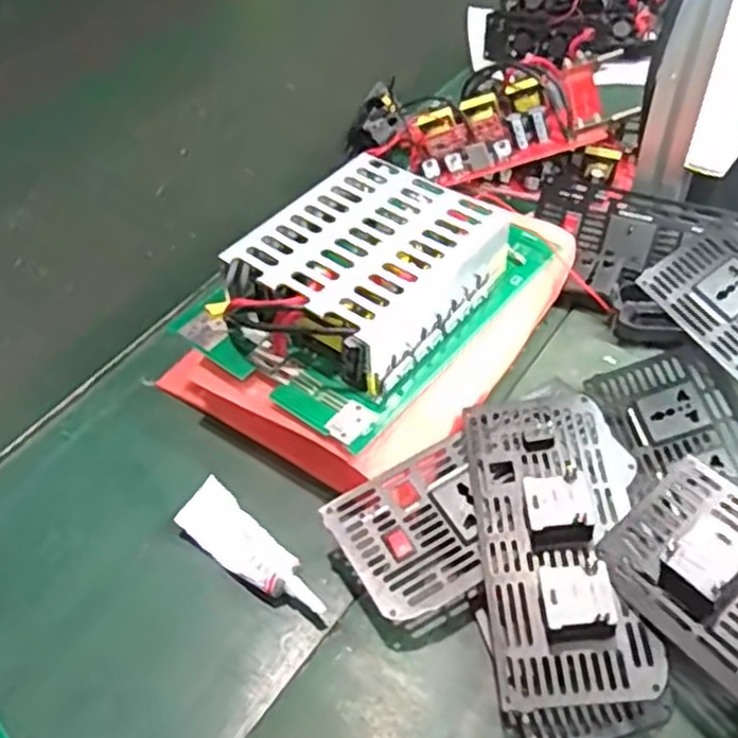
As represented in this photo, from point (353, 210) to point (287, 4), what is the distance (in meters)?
0.89

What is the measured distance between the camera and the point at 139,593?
0.49 meters

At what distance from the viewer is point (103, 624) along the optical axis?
0.47 m

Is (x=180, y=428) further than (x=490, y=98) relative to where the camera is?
No

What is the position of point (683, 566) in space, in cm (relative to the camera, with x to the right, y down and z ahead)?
(16.5, 10.4, 39.7)

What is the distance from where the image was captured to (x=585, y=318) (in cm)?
63.3

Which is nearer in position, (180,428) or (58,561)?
(58,561)

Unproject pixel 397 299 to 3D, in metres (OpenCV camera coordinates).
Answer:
(0.018, -0.046, 0.497)

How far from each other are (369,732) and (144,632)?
152 millimetres

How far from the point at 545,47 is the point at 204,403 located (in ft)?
1.98

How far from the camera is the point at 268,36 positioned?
1173 mm

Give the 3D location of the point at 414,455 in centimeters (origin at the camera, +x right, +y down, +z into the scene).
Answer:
(3.0, 5.7, 49.9)

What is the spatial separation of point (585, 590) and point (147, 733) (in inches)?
10.18

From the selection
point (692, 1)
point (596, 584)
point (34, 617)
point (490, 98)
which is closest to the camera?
point (596, 584)

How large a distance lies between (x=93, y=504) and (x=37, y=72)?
2.430ft

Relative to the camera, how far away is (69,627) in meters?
0.47

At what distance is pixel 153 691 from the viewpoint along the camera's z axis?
444 millimetres

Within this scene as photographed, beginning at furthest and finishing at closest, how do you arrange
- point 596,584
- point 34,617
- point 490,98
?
point 490,98
point 34,617
point 596,584

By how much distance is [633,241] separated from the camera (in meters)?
0.64

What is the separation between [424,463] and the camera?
496mm

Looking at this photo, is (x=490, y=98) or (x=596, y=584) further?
(x=490, y=98)

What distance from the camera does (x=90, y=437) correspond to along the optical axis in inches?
22.42

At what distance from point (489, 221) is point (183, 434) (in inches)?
10.84
